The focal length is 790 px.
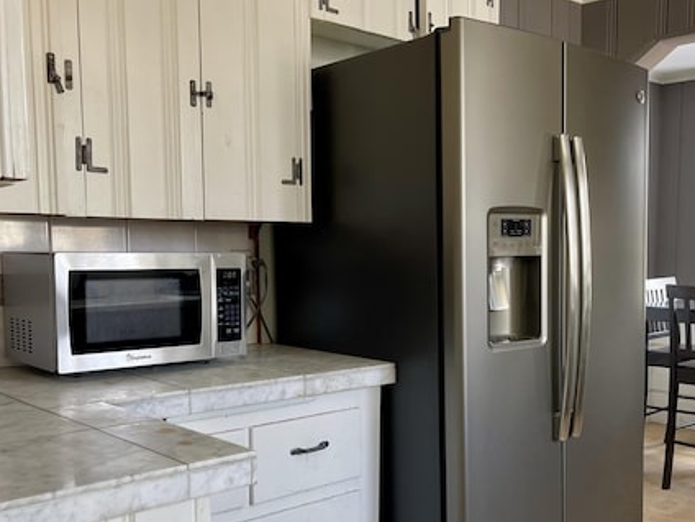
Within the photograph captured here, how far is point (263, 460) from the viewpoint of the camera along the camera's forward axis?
186cm

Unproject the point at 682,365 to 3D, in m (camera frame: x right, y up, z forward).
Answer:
(1.70, -0.52, 3.89)

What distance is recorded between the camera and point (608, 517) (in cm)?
232

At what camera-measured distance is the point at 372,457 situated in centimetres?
208

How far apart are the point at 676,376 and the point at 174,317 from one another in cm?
280

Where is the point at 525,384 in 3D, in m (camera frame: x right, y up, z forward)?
(0.47, -0.33, 2.06)

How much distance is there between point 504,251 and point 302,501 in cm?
81

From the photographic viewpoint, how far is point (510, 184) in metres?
2.03

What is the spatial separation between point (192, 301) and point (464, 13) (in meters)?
1.40

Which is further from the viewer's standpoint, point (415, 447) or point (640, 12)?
point (640, 12)

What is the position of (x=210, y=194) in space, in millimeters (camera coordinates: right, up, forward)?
(-361, 174, 2153)

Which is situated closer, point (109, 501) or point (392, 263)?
point (109, 501)

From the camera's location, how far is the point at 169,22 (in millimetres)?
2072

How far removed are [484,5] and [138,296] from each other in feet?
5.26

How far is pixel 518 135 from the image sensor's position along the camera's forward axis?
80.4 inches

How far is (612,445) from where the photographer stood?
2.32 m

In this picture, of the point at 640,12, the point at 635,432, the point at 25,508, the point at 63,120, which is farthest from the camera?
the point at 640,12

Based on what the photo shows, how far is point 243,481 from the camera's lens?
1.19 meters

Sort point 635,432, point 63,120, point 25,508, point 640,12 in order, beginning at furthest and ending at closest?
1. point 640,12
2. point 635,432
3. point 63,120
4. point 25,508

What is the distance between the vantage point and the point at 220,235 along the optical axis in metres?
2.50

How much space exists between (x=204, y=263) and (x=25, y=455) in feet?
3.09

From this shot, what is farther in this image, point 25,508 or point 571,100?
point 571,100

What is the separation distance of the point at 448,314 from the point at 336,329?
1.52 feet
